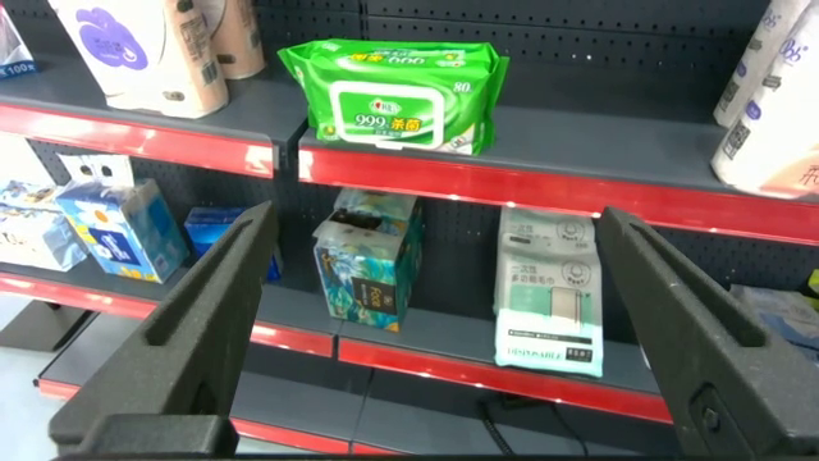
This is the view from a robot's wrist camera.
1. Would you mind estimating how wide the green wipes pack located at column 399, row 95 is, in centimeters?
10.4
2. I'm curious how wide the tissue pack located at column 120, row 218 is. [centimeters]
15.9
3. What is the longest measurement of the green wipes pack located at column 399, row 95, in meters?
0.191
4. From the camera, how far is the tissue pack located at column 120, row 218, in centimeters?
69.5
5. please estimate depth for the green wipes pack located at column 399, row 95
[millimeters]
400
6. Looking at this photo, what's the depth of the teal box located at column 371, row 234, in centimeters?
64.4
